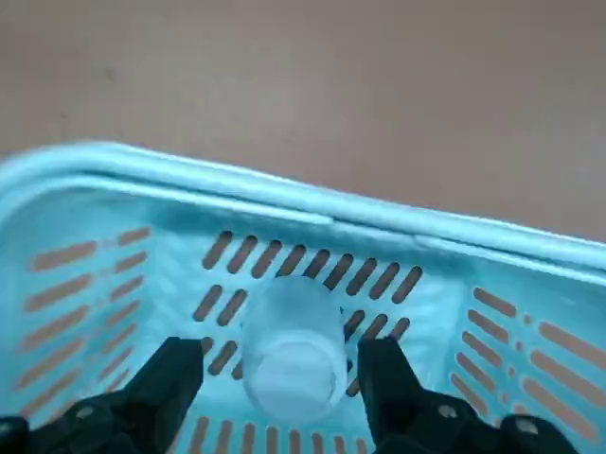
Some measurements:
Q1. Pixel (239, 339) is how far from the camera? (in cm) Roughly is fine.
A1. about 28 cm

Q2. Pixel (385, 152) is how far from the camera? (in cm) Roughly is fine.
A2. about 27 cm

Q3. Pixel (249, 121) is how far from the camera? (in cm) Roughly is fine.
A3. about 26 cm

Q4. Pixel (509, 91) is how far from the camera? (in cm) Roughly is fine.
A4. about 27 cm

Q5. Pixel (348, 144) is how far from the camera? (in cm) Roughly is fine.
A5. about 27 cm

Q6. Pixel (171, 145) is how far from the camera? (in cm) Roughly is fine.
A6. about 26 cm

